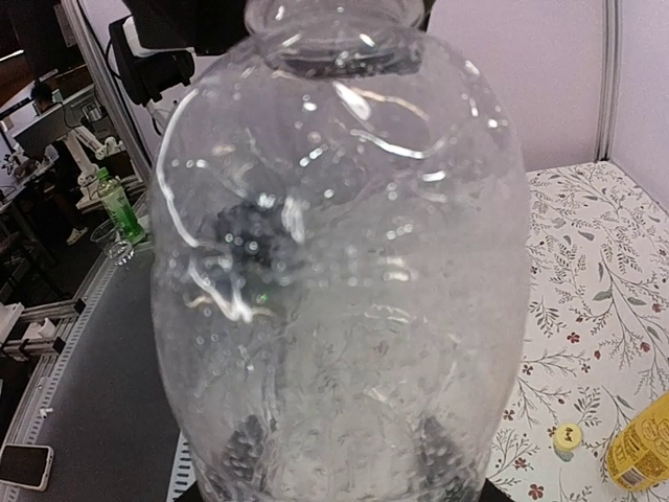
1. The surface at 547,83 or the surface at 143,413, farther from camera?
The surface at 547,83.
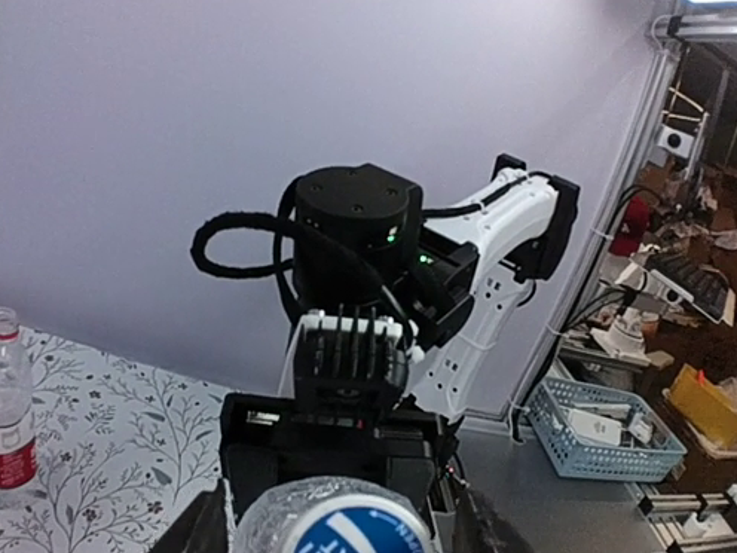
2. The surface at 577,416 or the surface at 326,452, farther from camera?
The surface at 577,416.
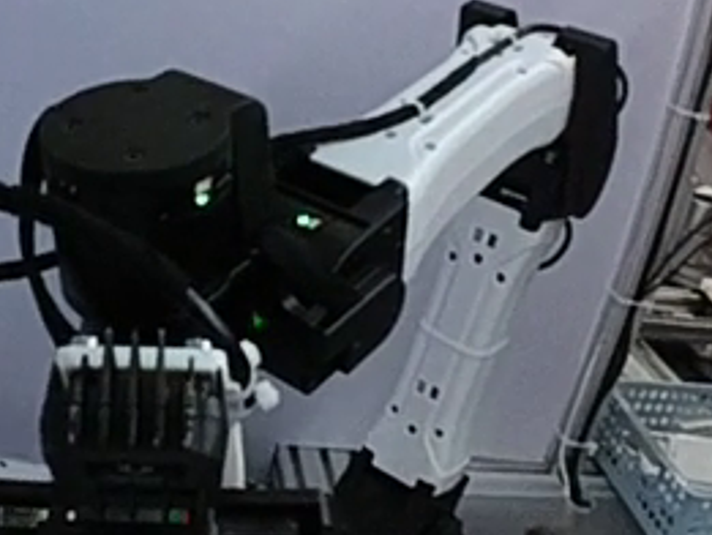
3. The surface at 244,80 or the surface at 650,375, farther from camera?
The surface at 650,375.
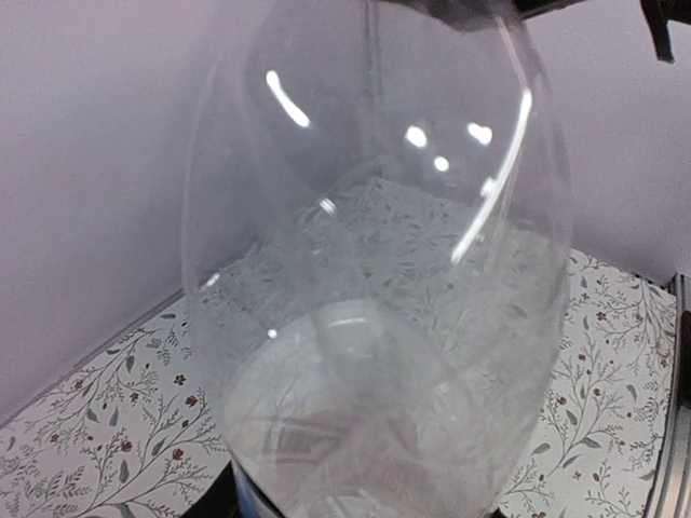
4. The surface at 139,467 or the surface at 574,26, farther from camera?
The surface at 574,26.
